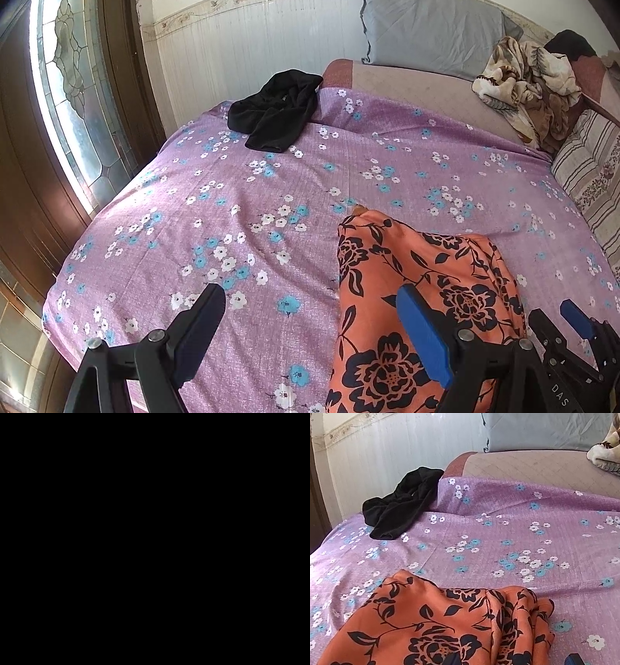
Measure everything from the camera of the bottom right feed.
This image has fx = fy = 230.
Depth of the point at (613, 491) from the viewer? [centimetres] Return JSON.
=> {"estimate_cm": 55.6}
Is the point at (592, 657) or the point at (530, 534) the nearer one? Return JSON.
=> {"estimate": "point at (592, 657)"}
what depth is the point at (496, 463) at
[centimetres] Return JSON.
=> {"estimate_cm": 70.6}
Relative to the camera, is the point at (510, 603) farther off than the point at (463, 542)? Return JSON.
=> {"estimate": false}
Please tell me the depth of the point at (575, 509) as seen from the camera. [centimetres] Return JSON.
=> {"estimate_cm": 58.5}
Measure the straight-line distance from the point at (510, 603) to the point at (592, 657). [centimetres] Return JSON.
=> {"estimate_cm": 11.2}
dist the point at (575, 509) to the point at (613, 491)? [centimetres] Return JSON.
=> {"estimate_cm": 13.9}
